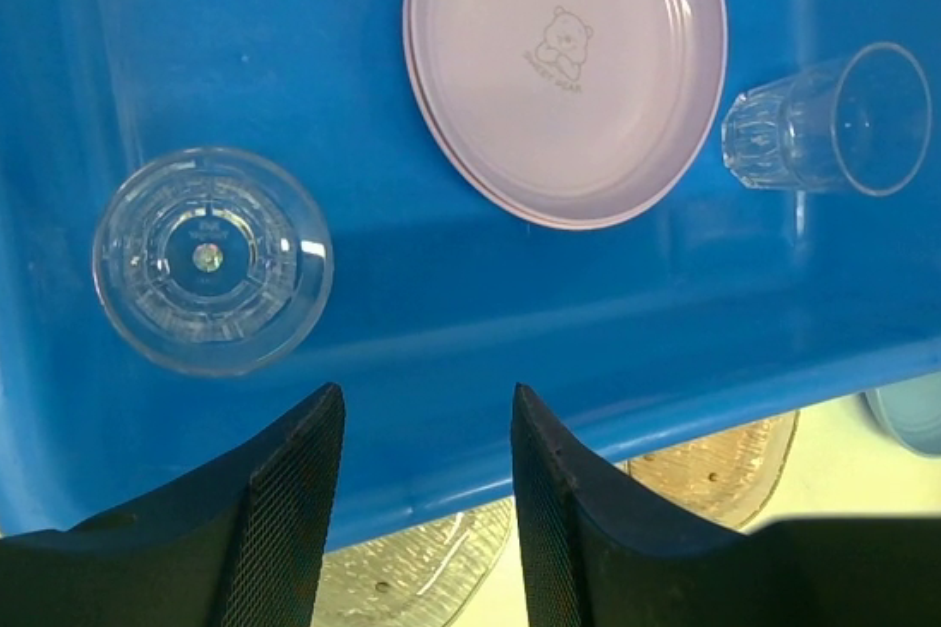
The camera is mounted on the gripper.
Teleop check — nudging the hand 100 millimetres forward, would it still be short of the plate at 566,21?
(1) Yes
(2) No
1
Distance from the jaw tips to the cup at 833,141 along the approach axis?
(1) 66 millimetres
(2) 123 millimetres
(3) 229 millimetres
3
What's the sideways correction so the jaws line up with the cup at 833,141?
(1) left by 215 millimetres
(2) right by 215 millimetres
2
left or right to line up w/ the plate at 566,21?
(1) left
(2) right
2
